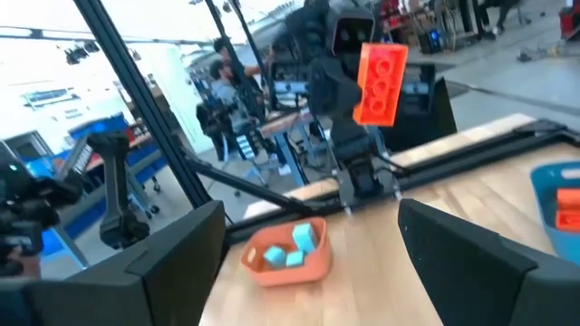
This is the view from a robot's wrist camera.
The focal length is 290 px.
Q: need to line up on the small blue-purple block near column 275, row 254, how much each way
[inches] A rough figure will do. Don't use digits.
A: left: one inch, down: eleven inches
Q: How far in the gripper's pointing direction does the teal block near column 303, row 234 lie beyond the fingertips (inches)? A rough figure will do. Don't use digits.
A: thirteen inches
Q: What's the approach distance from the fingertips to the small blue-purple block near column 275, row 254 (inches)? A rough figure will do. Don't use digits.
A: thirteen inches
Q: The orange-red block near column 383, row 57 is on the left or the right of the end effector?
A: right
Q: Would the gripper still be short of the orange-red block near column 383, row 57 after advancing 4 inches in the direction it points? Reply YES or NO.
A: YES
